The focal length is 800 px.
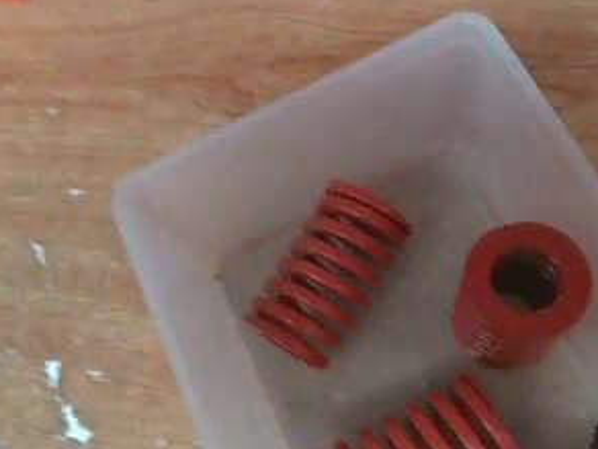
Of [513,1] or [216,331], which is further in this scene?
[513,1]

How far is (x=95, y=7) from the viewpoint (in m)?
0.313

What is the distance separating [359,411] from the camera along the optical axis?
25.1cm

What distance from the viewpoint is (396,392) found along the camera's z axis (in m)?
0.251

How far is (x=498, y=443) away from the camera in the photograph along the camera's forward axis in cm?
21.3

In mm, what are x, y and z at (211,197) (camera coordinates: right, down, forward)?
(-25, -8, 228)

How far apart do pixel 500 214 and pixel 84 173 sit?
0.481 feet

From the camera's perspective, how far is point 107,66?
30.3cm

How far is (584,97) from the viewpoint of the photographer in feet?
0.891

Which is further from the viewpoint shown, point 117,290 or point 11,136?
point 11,136

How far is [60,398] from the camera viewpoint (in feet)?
0.873

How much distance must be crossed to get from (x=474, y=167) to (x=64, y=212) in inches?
5.70

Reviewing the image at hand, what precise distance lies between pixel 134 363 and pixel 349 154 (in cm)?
10.1

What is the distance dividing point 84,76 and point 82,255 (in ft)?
0.239

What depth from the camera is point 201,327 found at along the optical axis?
0.724 ft

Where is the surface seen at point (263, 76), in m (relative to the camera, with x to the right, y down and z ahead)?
(-0.014, -0.054, 0.291)

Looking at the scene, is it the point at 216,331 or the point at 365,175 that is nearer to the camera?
the point at 216,331

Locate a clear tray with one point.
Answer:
(168,230)
